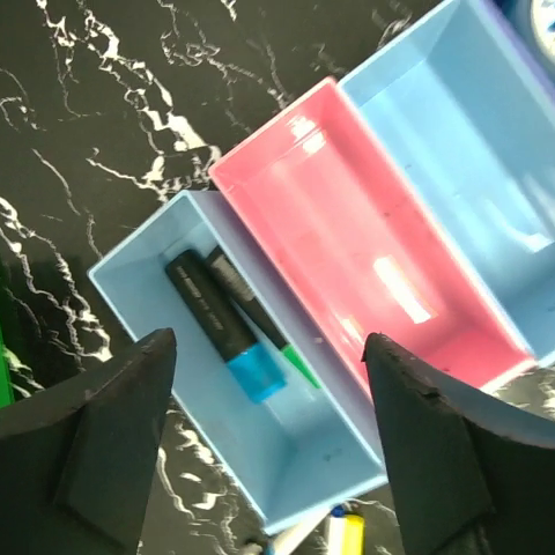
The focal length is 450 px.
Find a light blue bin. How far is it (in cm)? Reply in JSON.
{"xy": [300, 451], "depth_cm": 29.3}
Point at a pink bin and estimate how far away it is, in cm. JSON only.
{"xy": [312, 184], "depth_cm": 28.4}
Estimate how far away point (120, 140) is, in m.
0.298
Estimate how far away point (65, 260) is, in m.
0.307
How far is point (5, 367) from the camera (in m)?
0.309
